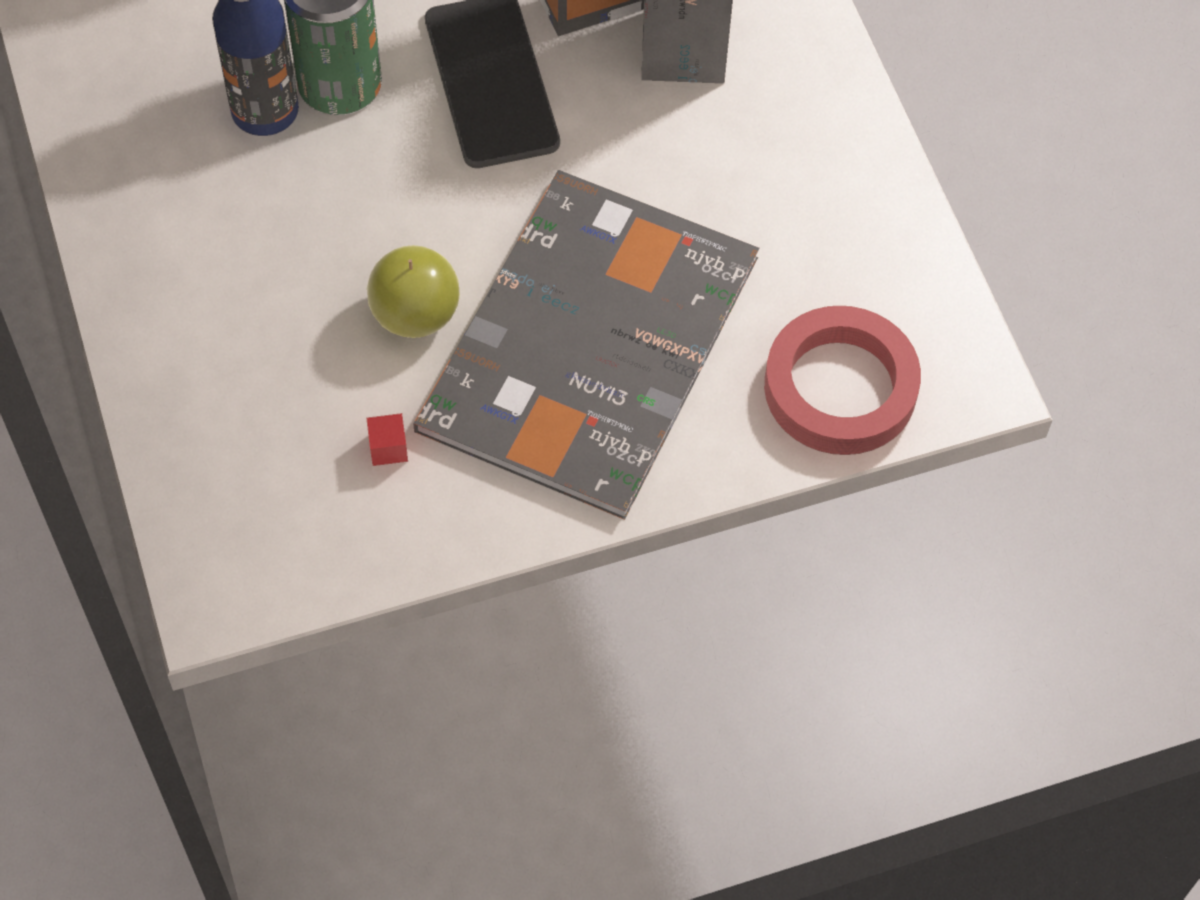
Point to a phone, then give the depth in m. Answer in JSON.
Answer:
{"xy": [491, 81], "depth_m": 1.844}

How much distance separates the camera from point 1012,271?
8.225 ft

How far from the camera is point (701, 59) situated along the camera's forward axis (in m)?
1.830

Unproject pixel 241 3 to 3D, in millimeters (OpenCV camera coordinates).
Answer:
(-258, -322, 1706)

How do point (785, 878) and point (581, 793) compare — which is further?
point (581, 793)

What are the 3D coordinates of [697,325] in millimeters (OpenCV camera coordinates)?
(71, -91, 1734)

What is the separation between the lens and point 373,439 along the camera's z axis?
1671 mm

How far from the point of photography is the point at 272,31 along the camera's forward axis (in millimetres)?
1729

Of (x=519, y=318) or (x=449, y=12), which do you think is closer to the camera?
(x=519, y=318)

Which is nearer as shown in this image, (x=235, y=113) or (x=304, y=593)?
(x=304, y=593)

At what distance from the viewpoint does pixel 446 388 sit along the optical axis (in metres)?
1.706

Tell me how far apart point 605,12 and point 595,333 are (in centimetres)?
29.8

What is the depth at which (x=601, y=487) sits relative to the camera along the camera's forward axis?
1669 millimetres

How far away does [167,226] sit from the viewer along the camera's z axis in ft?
5.855

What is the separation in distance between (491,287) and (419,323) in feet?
0.242

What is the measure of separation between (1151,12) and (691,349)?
3.870ft

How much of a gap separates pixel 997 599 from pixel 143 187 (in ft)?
3.178

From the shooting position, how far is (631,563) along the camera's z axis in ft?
7.667
